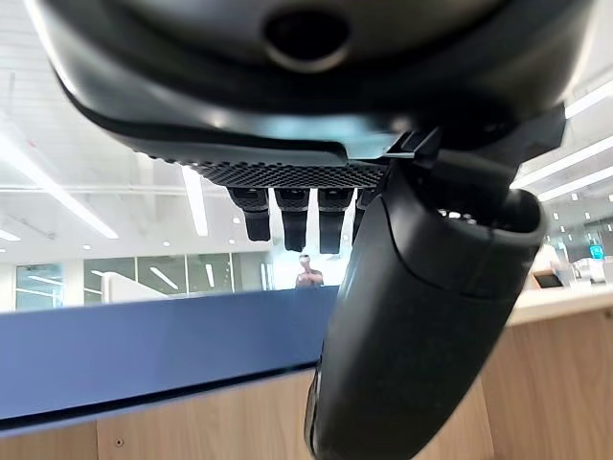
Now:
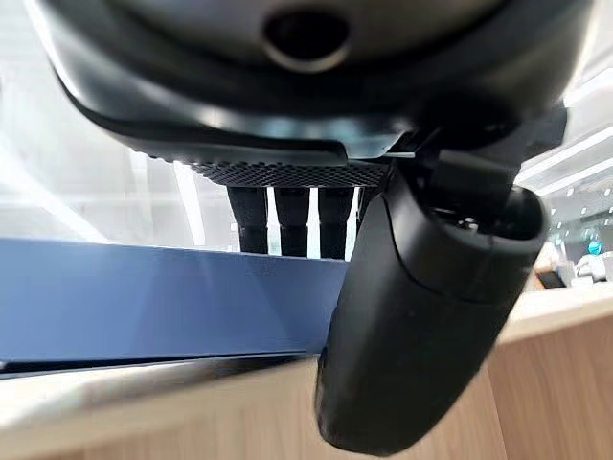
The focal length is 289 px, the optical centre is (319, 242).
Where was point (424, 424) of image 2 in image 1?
on the gripper
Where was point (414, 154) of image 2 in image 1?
on the gripper
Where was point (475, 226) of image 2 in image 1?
on the gripper
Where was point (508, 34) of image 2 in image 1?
on the gripper
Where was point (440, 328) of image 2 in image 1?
on the gripper
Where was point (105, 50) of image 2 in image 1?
on the gripper
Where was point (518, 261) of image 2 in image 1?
on the gripper
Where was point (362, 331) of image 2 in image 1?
on the gripper
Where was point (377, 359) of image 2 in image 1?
on the gripper
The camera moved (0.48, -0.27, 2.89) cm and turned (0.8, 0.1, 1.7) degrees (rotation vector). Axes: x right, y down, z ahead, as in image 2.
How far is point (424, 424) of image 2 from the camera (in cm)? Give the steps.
In image 1: it moves with the camera, so can't triangulate
Depth by eye: about 7.3 cm
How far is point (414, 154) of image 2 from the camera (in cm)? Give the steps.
In image 1: it moves with the camera, so can't triangulate
Depth by eye: about 5.9 cm
